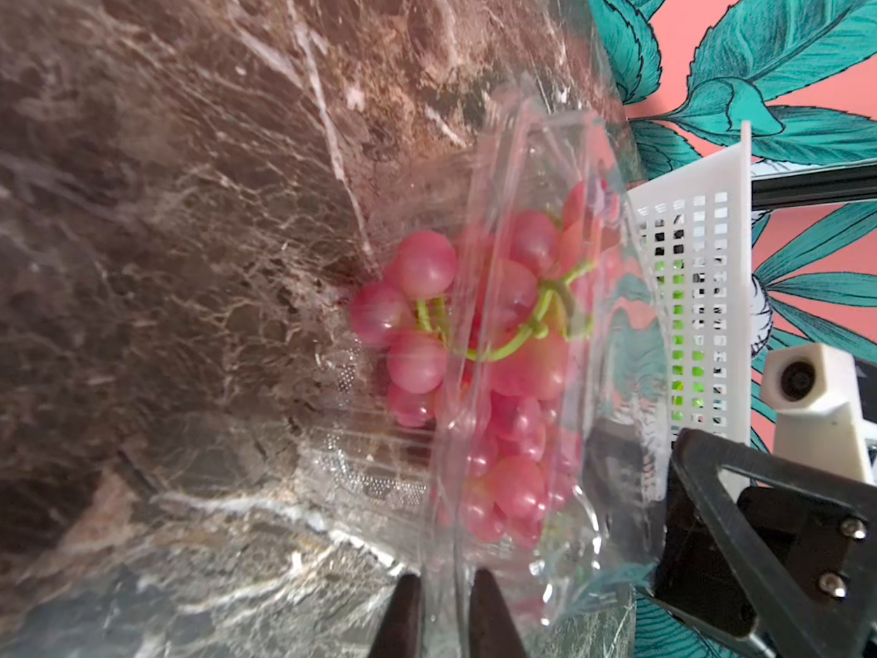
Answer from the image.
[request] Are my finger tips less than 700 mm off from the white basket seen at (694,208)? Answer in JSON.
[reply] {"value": true}
